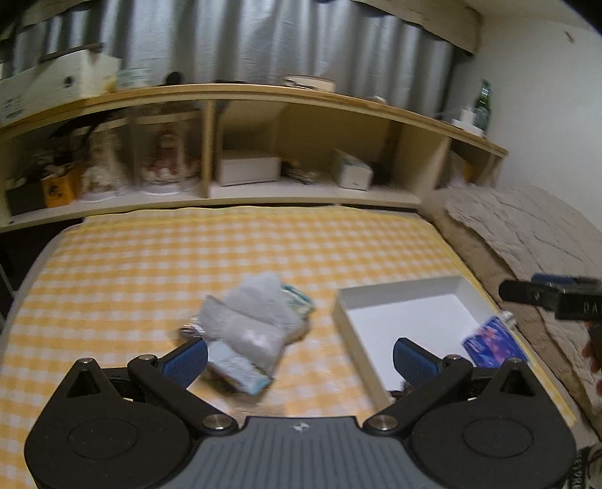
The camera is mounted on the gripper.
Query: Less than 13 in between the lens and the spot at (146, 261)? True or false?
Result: False.
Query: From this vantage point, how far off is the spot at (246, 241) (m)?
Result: 0.574 m.
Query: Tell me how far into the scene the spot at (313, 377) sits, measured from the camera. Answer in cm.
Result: 37.7 cm.
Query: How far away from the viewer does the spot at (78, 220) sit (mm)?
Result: 556 mm.
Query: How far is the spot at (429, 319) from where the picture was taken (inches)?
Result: 19.3 in.
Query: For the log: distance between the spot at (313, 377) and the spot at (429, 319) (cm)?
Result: 25.9 cm.
